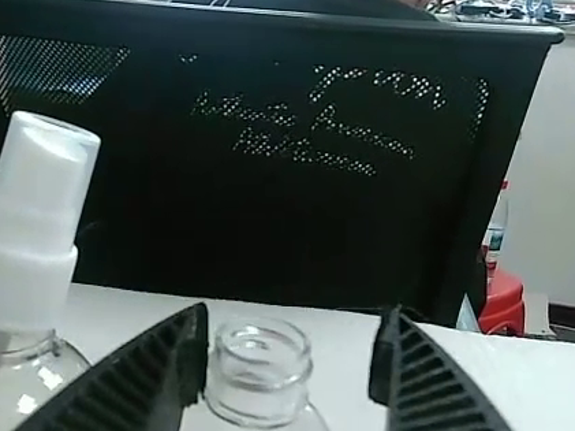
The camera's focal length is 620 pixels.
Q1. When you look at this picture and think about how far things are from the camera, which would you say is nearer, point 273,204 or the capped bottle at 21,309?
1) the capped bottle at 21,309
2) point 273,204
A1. 1

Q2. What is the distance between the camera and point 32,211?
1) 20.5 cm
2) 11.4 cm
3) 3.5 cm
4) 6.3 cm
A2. 2

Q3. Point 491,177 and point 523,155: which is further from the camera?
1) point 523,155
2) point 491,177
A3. 1

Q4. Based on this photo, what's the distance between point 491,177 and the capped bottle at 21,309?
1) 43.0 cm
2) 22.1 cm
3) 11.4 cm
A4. 1

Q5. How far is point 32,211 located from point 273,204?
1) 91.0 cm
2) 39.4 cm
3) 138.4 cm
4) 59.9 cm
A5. 2

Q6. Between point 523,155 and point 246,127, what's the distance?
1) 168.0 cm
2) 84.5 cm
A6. 1

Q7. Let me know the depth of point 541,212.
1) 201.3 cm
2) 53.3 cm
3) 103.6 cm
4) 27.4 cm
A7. 1

